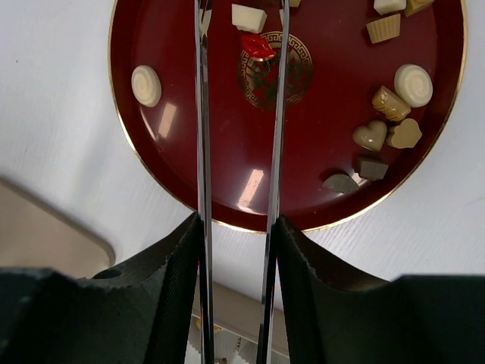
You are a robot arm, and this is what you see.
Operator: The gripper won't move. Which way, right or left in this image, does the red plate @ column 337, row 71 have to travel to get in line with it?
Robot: left
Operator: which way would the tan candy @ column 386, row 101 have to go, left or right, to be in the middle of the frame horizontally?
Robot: left
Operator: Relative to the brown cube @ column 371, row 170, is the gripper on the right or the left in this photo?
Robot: left
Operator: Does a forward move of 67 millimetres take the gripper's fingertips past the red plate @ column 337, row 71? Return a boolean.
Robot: false
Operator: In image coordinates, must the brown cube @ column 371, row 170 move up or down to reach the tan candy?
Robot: up
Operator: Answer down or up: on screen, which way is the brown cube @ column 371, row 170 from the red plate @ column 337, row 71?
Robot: down
